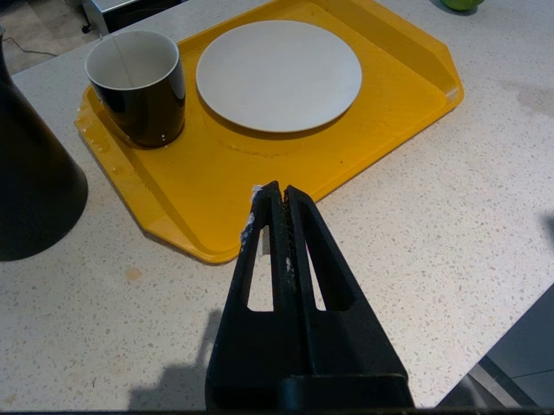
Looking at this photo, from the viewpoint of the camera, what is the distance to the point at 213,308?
341mm

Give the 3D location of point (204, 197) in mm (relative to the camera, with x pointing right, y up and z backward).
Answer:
(-79, 11, -402)

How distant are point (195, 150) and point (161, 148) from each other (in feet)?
0.131

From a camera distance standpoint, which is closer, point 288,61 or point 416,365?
point 416,365

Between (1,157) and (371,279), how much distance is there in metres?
0.338

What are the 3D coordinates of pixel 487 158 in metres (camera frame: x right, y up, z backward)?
(0.240, 0.056, -0.452)

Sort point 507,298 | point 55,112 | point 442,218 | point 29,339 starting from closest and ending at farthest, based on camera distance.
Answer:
point 29,339, point 507,298, point 442,218, point 55,112

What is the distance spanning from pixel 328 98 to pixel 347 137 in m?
0.057

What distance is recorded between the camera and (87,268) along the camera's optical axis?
35.6 centimetres

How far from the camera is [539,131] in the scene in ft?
1.567

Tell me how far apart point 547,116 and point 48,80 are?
2.115 feet

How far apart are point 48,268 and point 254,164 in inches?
9.48

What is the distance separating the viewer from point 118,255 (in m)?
0.364

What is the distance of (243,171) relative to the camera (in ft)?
1.391

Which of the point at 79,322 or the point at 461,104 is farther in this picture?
the point at 461,104

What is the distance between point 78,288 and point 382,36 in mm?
504

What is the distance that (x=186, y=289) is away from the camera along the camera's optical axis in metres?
0.350

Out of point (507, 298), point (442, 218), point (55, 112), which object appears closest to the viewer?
point (507, 298)

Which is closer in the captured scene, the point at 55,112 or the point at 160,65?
the point at 160,65

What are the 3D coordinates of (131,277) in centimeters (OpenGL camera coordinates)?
(-14.2, -6.8, -35.4)

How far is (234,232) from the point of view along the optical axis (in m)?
0.382

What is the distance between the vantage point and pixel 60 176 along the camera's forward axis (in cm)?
35.0

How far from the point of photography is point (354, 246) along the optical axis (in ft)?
1.256
